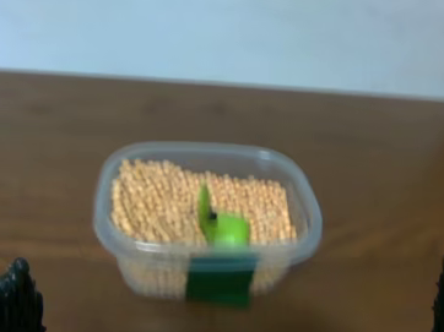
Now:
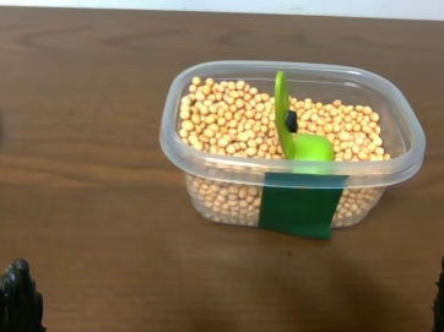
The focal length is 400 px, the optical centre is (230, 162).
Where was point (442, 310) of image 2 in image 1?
on the gripper
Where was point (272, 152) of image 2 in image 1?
[195, 228]
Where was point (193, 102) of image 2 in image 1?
[122, 183]
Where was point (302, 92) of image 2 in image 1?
[221, 169]
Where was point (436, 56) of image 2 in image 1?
[334, 127]
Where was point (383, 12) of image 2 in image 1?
[290, 84]
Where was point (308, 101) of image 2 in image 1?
[226, 176]
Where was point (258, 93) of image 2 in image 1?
[181, 170]
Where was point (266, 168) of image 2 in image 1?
[191, 252]
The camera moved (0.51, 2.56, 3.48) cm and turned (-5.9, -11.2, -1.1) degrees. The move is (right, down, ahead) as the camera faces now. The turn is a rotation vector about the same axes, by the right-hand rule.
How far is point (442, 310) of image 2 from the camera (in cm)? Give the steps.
Match in image 1: it moves with the camera, so can't triangulate
Estimated depth ≈ 8.7 cm
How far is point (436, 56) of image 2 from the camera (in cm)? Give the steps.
Match in image 1: (334, 127)
Lens distortion: small
Corrected for the turn = (334, 127) rotated by (5.9, 11.2, 1.1) degrees = (427, 84)
Parallax in y = 84 - 56 = 28 px
Pixels from centre = 84 - 162 = -78 px
Depth = (focal length × move down - pixels from centre × move ahead) / parallax = (400 × 2.56 - (-78) × 3.48) / 28 = (1024 - (-271.44)) / 28 = 1295.44 / 28 = 46.3 cm
